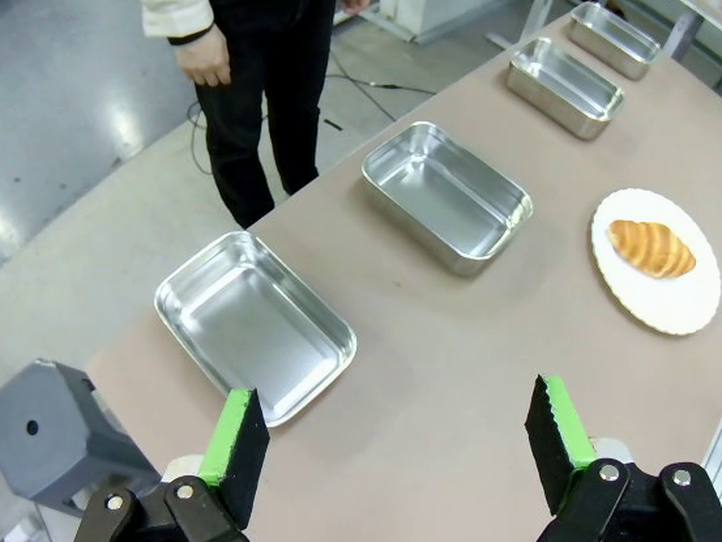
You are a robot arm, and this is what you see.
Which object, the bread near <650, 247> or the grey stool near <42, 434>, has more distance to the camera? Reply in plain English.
From the camera's viewpoint, the farther of the bread near <650, 247> and the grey stool near <42, 434> is the grey stool.
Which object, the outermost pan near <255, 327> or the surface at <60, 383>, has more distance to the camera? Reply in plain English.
From the camera's viewpoint, the farther of the outermost pan near <255, 327> and the surface at <60, 383> is the surface at <60, 383>.
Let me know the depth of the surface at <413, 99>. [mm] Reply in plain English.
The depth of the surface at <413, 99> is 1930mm.
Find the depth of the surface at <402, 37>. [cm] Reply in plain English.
The depth of the surface at <402, 37> is 214.6cm.
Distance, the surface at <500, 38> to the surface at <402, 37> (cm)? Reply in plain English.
The surface at <500, 38> and the surface at <402, 37> are 50.4cm apart.
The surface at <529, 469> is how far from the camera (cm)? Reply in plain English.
Relative to the camera, the surface at <529, 469> sits at a depth of 43.3cm.
